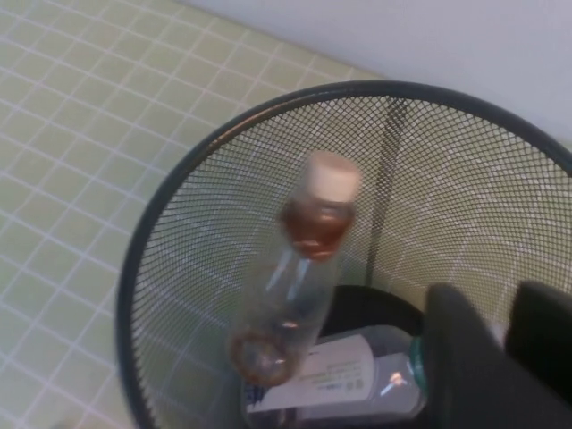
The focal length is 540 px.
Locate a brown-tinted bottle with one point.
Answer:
(299, 296)

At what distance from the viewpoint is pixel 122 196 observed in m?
0.602

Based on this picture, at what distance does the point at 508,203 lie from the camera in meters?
0.566

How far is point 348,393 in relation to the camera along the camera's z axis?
1.210 ft

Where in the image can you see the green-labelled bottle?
(349, 380)

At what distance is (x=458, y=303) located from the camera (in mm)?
102

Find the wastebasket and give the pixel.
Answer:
[269, 117]

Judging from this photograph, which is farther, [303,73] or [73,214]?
[303,73]

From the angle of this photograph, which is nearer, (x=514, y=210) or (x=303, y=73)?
(x=514, y=210)

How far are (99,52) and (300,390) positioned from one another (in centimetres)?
53.1

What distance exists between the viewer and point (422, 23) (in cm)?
54.8

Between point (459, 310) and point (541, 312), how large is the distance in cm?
2.1

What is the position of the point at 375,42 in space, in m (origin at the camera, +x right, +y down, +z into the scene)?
(0.101, -0.204, 0.604)

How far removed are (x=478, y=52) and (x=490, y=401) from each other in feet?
1.767

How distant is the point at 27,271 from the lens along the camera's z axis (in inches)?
22.43

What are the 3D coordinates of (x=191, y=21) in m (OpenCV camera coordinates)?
(-0.122, -0.270, 0.717)

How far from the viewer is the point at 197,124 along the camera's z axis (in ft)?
2.095

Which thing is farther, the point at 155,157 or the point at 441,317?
the point at 155,157

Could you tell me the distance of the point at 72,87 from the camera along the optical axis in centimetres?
67.8

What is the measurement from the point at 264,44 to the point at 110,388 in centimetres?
44.4
